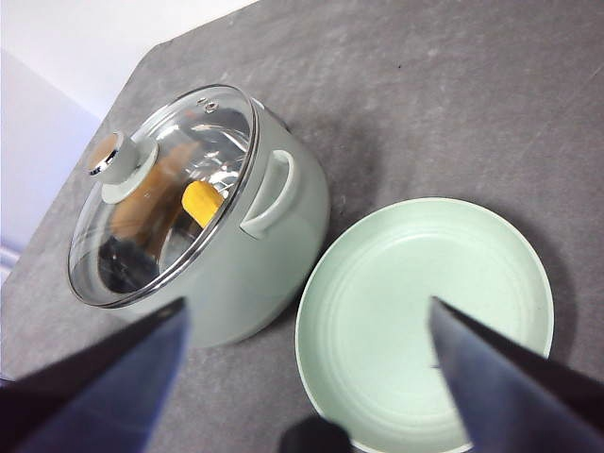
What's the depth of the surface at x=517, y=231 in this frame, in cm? 30.2
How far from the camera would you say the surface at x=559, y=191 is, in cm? 32.6
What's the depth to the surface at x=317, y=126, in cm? 53.4
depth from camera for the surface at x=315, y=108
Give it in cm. 55.6
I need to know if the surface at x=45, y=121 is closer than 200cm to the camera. yes
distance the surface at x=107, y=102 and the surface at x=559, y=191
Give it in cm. 123.3
